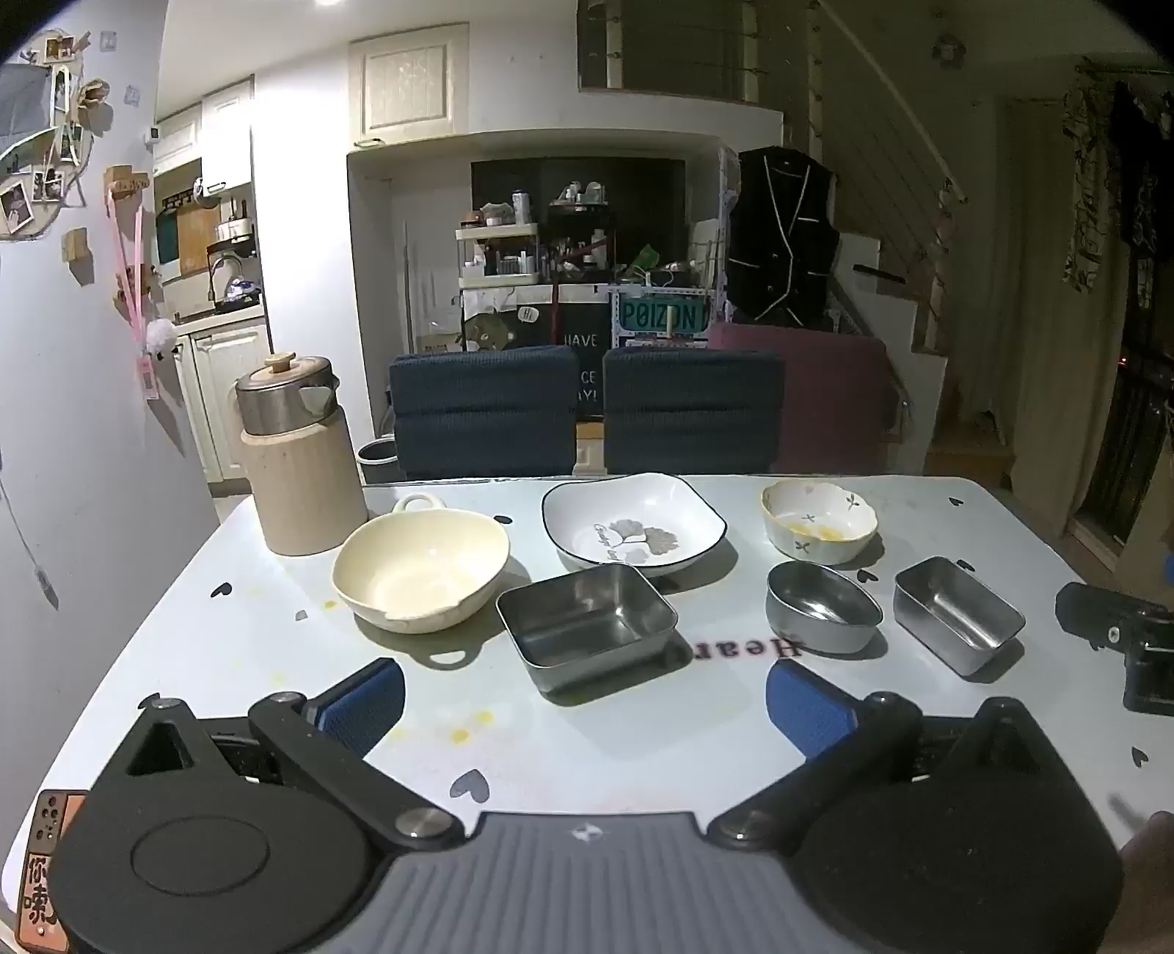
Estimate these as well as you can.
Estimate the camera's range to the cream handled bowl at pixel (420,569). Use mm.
599 mm or so.
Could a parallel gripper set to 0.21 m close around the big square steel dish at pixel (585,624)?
yep
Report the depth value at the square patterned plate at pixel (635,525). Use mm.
Looks like 677 mm.
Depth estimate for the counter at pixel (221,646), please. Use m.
About 0.474 m from the camera.
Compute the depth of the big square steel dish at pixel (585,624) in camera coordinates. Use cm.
I'd estimate 52.3 cm.
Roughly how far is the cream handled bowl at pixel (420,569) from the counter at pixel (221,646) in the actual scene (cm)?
approx 24.5 cm
